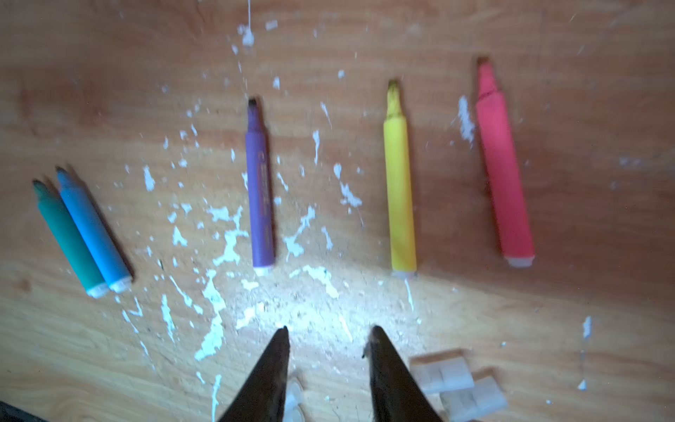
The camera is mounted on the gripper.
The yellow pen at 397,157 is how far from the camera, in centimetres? 15.3 centimetres
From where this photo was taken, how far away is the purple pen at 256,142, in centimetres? 17.2 centimetres
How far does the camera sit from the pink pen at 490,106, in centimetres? 14.3 centimetres
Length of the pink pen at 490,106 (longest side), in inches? 4.8 inches
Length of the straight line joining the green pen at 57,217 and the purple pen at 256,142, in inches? 8.0 inches
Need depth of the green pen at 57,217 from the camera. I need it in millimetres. 212 millimetres
